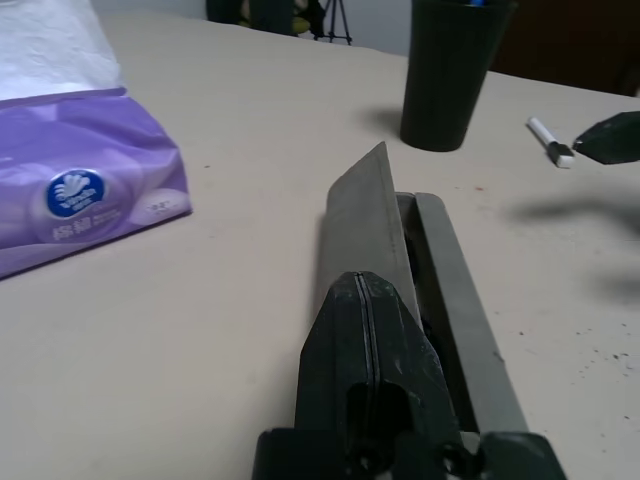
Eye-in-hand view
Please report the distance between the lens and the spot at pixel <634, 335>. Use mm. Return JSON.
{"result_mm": 184}
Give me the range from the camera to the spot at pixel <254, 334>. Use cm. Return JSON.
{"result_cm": 17.5}
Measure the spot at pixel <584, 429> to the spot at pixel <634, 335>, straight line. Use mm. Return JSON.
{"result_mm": 68}
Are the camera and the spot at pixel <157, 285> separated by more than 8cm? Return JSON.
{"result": true}
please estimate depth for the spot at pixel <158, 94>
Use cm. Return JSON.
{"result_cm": 43.9}
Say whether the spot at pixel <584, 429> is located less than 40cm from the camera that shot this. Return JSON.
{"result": true}
